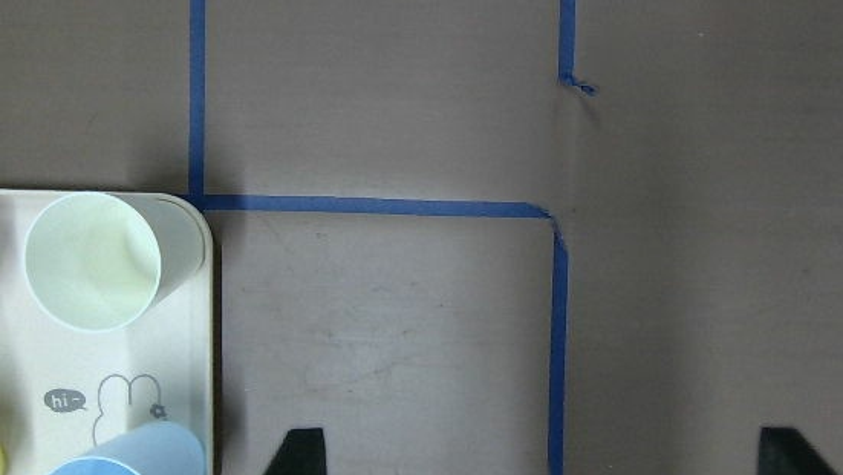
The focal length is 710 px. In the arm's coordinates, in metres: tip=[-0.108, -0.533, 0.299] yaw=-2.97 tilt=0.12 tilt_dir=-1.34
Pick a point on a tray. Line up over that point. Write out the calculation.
Tray: at (77, 389)
Going straight down, the gripper lands at: (520, 275)
Gap right in the picture ≈ -0.300 m
Gap up in the picture ≈ -0.072 m
Picture right, in the arm's axes = (cos(yaw), sin(yaw)) = (cos(-2.97), sin(-2.97)) = (-0.985, -0.171)
Picture up, in the arm's axes = (-sin(yaw), cos(yaw)) = (0.171, -0.985)
Move = gap right × picture right + gap up × picture up = -0.300 × (-0.985, -0.171) + (-0.072) × (0.171, -0.985) = (0.283, 0.122) m
Target = tip + move = (-0.108, -0.533) + (0.283, 0.122) = (0.175, -0.411) m
Distance to move = √(0.283² + 0.122²) = 0.308 m
Lined up before moving (within 0.02 m)? 0.308 ≥ 0.02, so no
